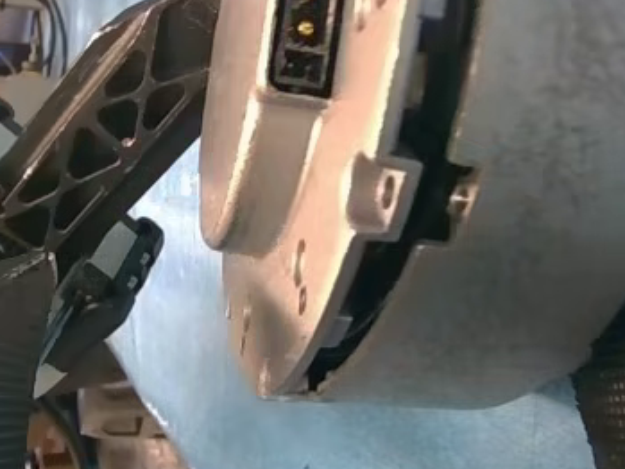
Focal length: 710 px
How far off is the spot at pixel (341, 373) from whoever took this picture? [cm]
8.7 cm.
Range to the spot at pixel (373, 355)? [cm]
8.5 cm.
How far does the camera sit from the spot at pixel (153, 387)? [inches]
14.5 in.
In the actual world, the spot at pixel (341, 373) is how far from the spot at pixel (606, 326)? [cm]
3.0 cm.
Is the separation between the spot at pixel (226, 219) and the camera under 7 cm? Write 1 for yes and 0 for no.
0
